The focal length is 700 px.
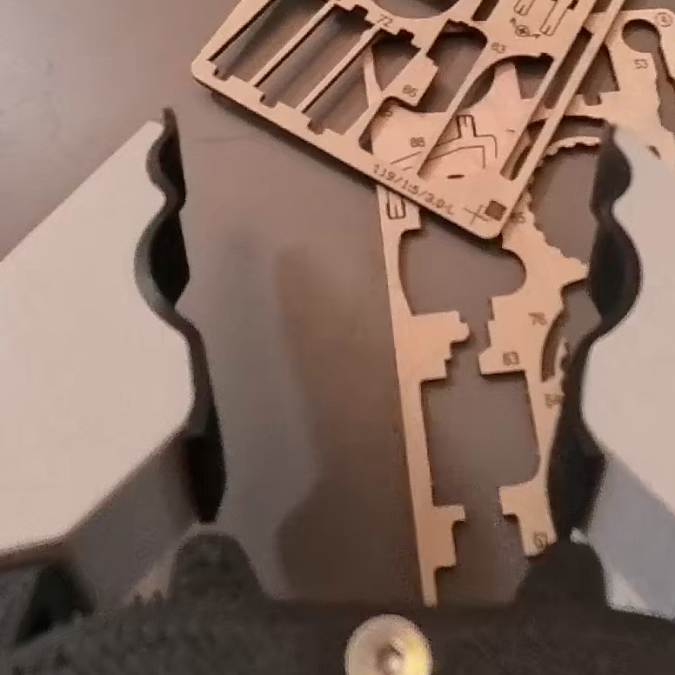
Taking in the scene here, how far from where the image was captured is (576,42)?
6.96 inches

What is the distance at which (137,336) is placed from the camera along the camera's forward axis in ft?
0.280

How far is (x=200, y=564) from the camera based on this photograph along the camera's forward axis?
0.066 m

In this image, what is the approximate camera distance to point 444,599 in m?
0.162

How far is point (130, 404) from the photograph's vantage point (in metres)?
0.079

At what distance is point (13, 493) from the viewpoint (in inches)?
2.86

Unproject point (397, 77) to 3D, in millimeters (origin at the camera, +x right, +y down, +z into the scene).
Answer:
(16, -69, 172)

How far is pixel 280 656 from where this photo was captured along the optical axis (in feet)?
0.188

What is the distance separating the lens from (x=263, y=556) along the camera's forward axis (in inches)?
6.50

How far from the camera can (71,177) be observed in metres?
0.179
